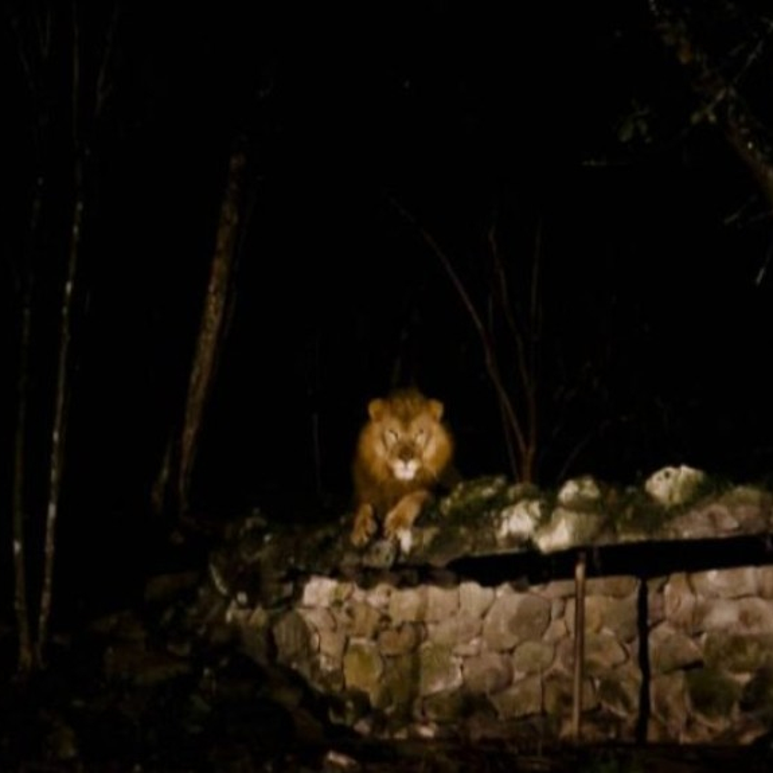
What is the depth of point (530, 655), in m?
10.266
